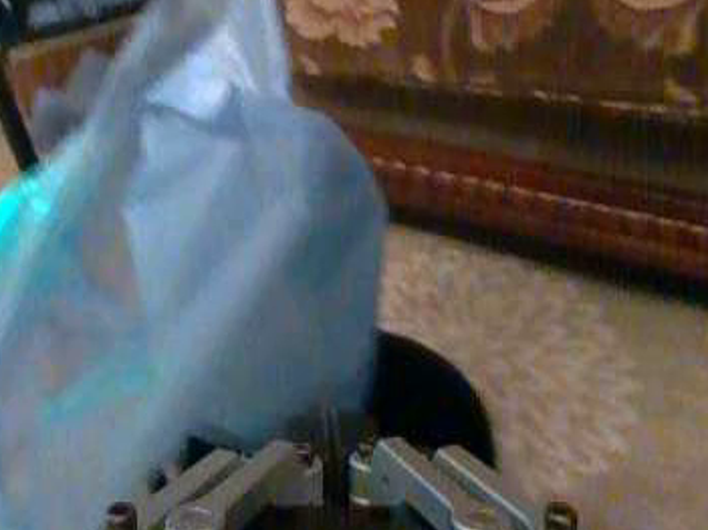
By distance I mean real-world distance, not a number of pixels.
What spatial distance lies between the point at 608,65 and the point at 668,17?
0.073 m

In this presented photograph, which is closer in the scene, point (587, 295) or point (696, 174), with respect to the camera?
point (696, 174)

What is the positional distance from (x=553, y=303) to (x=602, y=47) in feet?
1.109

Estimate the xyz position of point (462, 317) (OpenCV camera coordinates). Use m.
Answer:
(0.165, 0.060, 1.047)

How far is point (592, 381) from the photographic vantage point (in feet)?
3.069

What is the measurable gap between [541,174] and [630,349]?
0.723 ft

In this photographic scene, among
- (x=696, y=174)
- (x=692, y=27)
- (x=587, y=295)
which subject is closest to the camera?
(x=692, y=27)

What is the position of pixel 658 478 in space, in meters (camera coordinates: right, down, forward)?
(0.353, 0.186, 0.821)

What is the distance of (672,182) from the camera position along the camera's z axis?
0.919 metres

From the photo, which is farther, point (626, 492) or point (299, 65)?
point (299, 65)

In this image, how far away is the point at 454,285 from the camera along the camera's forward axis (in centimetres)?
110.1

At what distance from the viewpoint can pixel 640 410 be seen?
0.892 m

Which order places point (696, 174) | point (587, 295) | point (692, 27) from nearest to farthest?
point (692, 27) → point (696, 174) → point (587, 295)

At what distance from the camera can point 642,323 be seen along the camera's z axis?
1.000m

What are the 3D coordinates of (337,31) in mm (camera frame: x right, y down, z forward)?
(-26, -261, 966)

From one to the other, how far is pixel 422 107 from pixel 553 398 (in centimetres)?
36.7

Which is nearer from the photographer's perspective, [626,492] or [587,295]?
[626,492]

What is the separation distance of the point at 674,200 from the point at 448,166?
31.5cm

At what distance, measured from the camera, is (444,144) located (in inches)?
41.54

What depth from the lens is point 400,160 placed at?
1098mm

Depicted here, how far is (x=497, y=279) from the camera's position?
1.103 metres

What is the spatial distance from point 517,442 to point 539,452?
0.027 meters

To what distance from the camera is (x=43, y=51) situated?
4.952 ft
